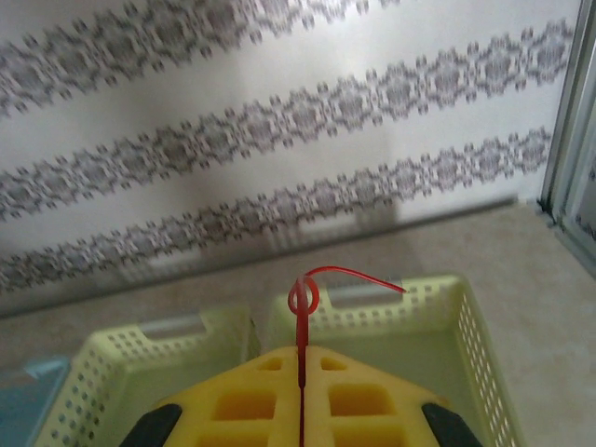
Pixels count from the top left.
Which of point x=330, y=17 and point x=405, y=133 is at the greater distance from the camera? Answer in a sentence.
That's point x=405, y=133.

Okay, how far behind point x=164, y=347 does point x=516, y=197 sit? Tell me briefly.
10.6 cm behind.

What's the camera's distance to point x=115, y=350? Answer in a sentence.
Its depth is about 45.7 cm.

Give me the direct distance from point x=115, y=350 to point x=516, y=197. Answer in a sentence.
It's about 60.9 cm.

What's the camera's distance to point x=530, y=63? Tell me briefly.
Depth: 43.4 cm.

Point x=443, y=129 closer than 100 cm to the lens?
yep

